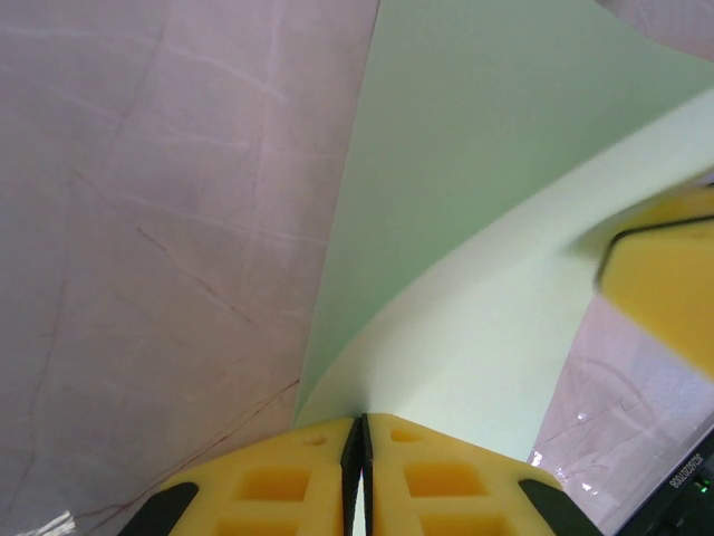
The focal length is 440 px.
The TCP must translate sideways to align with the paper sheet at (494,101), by 1.0 inches to the right.
